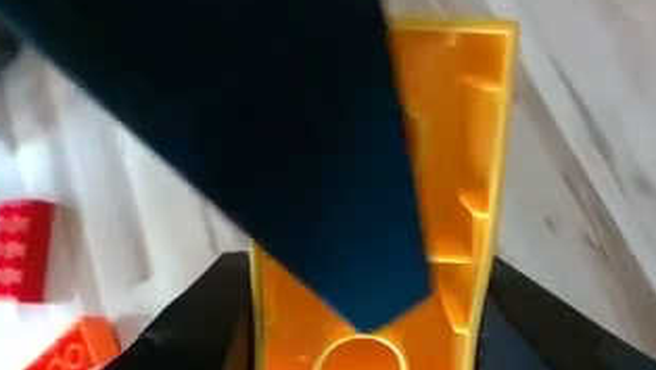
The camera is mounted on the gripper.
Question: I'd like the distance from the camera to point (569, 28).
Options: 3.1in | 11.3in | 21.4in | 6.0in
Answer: 11.3in

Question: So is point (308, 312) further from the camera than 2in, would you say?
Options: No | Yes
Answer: Yes

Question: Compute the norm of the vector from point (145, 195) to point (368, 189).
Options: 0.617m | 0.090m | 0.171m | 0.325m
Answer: 0.325m

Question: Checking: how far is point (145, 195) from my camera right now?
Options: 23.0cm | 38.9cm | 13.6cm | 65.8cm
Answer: 38.9cm

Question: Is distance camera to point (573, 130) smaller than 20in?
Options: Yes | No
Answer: Yes

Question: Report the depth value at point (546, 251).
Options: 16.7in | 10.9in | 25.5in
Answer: 10.9in

